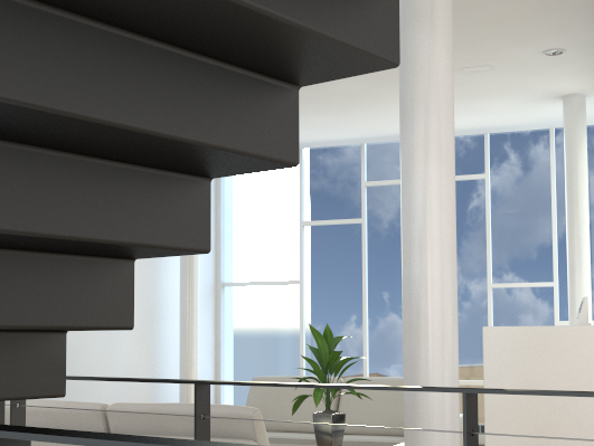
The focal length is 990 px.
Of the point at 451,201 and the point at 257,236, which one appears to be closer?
the point at 451,201

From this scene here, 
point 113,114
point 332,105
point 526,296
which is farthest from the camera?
point 526,296

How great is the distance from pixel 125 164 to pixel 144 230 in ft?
0.46

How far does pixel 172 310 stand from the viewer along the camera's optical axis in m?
7.76

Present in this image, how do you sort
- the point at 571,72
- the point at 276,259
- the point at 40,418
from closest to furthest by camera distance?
the point at 40,418
the point at 571,72
the point at 276,259

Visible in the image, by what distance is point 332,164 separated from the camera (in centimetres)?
829

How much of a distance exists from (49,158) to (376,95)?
192 inches

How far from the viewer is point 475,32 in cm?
526

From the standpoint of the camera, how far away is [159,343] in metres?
7.53

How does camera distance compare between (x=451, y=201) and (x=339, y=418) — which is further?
(x=339, y=418)

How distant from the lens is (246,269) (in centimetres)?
846

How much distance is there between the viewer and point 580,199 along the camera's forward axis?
6.50 meters

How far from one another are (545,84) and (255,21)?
498 cm

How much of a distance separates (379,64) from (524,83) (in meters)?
4.60

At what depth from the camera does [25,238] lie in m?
1.85

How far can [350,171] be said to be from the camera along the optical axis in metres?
8.22

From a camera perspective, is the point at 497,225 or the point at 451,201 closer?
the point at 451,201

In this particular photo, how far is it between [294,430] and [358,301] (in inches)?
81.9

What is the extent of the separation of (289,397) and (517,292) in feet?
7.45

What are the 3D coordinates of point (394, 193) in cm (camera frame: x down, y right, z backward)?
(-23, 79, -806)

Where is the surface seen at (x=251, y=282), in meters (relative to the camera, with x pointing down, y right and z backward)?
(0.50, -0.39, -8.41)

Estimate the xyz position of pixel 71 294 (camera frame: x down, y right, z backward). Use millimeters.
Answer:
(158, -499, -2176)

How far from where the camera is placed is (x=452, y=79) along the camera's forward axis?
107 inches
